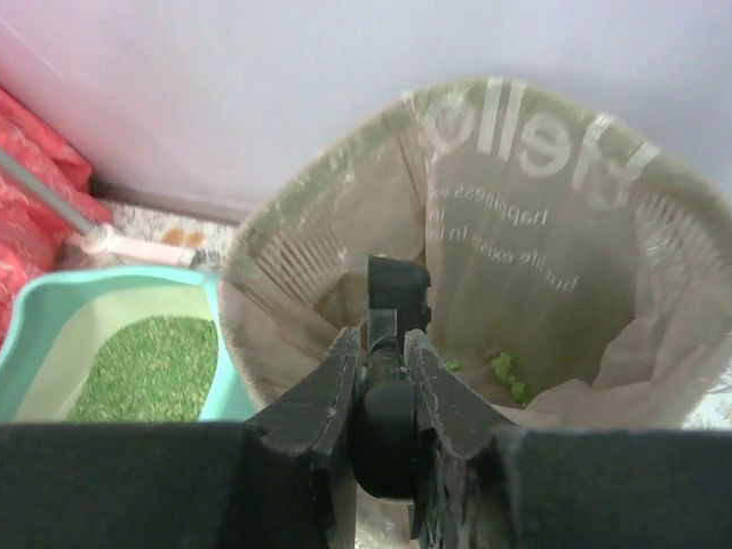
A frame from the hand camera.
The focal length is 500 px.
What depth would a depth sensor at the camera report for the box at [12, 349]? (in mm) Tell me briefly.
527 millimeters from the camera.
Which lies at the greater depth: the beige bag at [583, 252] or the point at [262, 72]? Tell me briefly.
The point at [262, 72] is farther.
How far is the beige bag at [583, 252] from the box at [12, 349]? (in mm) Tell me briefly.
Looks like 561 millimeters.
